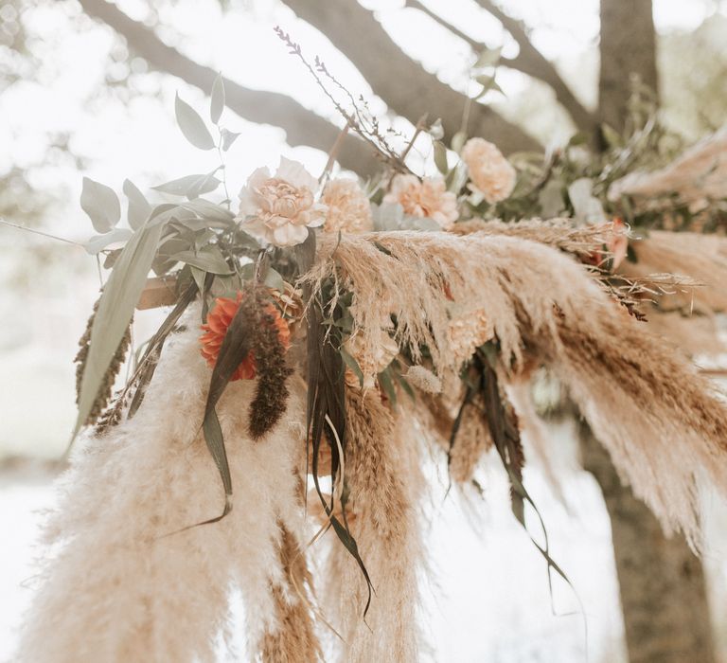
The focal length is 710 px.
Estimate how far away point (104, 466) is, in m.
0.61
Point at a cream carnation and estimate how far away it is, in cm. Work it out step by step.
Position in the image: (280, 205)
Edges: (242, 226), (317, 183)
Apparent size = √((317 − 242)² + (226 − 183)²) = 86 px
Real size ≈ 8.3 cm
Depth = focal length × real size / apparent size = 710 × 8.3 / 86 = 68.5 cm
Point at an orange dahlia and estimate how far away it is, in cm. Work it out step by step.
Position in the image: (221, 331)
Edges: (200, 336), (290, 331)
Apparent size = √((290 − 200)² + (336 − 331)²) = 90 px
Real size ≈ 8.1 cm
Depth = focal length × real size / apparent size = 710 × 8.1 / 90 = 63.9 cm
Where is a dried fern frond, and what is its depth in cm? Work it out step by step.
Position in the image: (109, 371)
Edges: (94, 422), (99, 296)
Apparent size = √((99 − 94)² + (422 − 296)²) = 126 px
Real size ≈ 11.6 cm
Depth = focal length × real size / apparent size = 710 × 11.6 / 126 = 65.4 cm
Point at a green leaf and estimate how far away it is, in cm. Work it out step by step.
Position in the image: (116, 313)
Edges: (73, 436), (149, 225)
Apparent size = √((149 − 73)² + (436 − 225)²) = 224 px
Real size ≈ 18.7 cm
Depth = focal length × real size / apparent size = 710 × 18.7 / 224 = 59.3 cm
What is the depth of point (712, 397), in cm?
77.4
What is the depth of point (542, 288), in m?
0.74
